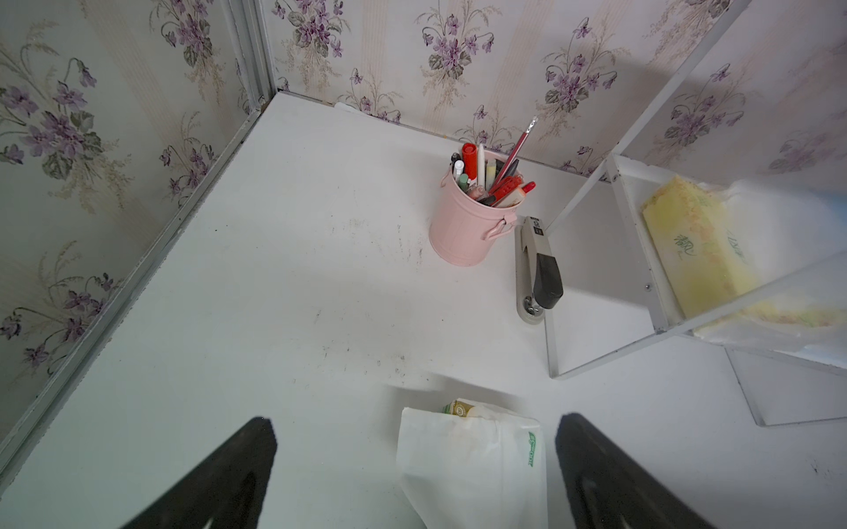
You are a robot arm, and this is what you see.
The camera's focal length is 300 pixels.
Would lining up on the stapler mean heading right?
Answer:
yes
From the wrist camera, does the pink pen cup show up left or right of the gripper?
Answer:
right
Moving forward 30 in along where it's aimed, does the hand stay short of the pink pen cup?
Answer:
no
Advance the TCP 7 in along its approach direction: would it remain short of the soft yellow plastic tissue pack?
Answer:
no
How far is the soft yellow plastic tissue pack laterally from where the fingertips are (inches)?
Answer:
8.3 in to the right
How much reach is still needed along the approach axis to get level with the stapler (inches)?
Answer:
around 10.7 in
